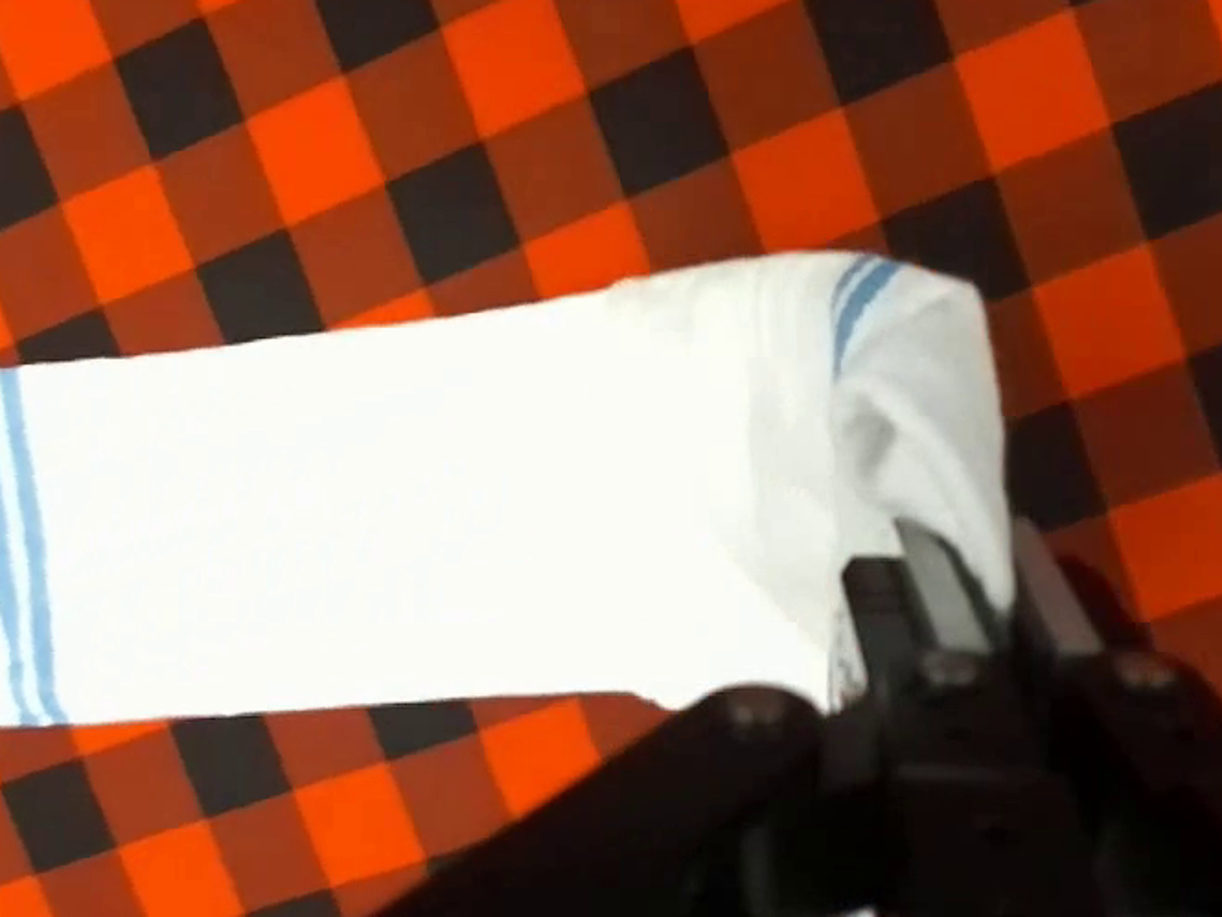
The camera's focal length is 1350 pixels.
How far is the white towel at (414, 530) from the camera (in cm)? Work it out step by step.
Actual span ≈ 13.6 cm
Opposite edges: (386, 327), (438, 699)
Apparent span = √((438 - 386)² + (699 - 327)²) = 376 px
Depth = focal length · actual span / apparent span = 1350 · 13.6 / 376 = 48.8 cm
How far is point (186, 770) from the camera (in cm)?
53.5
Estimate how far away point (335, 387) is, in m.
0.485
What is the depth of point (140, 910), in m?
0.547
